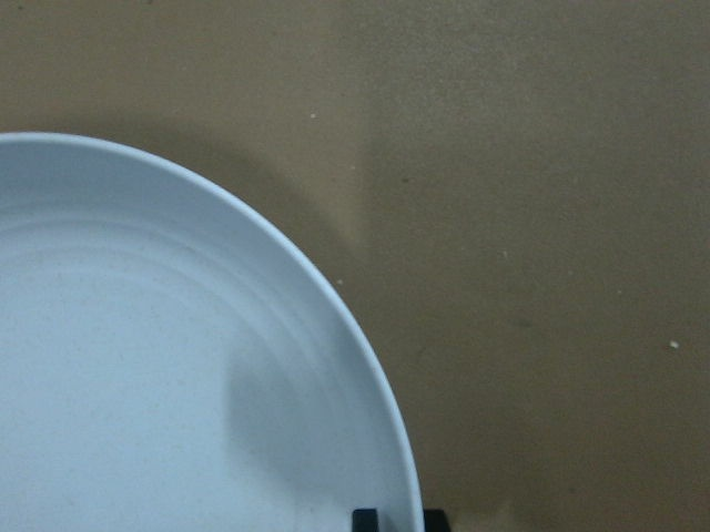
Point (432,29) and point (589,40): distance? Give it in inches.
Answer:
Close to 1.9 in.
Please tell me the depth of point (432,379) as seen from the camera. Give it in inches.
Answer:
Roughly 6.3 in.
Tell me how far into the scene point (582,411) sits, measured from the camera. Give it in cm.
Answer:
Somewhere near 15.4 cm.
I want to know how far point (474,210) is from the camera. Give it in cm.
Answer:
It's about 16.0 cm away.
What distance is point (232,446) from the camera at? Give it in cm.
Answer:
16.4 cm or so.
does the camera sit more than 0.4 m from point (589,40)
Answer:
No
